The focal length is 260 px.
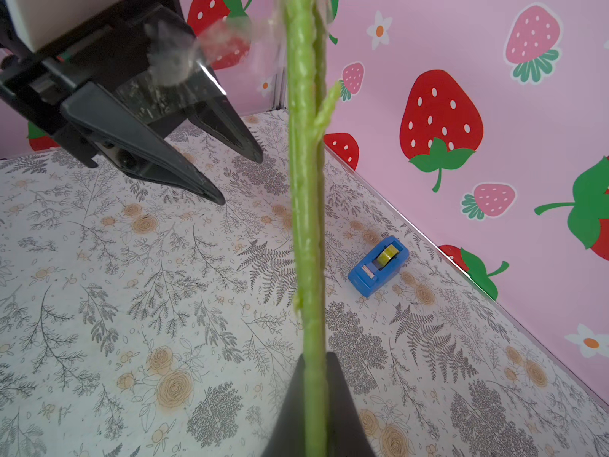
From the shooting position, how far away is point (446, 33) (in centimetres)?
44.1

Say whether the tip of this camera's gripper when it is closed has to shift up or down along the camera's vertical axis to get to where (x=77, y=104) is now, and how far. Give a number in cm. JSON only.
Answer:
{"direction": "up", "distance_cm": 11.4}

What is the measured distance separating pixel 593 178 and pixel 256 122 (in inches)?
28.22

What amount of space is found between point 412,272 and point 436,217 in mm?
151

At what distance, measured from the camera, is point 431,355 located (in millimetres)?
418

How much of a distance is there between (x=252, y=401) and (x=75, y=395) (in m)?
0.200

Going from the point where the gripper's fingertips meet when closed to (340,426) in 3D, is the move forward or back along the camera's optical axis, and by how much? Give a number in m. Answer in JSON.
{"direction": "back", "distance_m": 0.033}

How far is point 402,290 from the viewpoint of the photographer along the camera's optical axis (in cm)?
48.5

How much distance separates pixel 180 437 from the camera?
30.5 cm

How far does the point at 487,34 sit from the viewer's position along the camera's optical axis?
397 mm

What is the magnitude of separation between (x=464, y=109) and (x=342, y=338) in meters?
0.444

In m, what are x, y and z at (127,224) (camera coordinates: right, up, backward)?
(-0.304, 0.007, -0.459)

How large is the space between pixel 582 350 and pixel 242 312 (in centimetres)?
61.3

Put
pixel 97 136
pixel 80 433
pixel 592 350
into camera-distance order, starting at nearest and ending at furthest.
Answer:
pixel 97 136 → pixel 80 433 → pixel 592 350

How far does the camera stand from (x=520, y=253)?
468 millimetres

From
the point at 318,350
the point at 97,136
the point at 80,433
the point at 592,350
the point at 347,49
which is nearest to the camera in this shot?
the point at 318,350

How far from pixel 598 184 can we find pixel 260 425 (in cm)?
57.5

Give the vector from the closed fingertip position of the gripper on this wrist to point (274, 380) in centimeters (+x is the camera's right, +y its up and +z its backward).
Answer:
(-4.6, -14.5, -26.1)

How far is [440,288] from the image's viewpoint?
1.659 ft

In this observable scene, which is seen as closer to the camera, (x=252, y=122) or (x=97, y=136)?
(x=97, y=136)

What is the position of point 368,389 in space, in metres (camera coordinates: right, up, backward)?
(0.094, -0.218, -0.370)

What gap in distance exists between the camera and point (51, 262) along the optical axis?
1.303 feet

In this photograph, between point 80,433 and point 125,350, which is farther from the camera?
point 125,350

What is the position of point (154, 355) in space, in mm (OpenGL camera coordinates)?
(-195, -155, -350)

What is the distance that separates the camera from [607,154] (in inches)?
13.42

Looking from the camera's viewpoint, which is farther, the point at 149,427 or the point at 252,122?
the point at 252,122

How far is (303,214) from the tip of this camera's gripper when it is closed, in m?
0.063
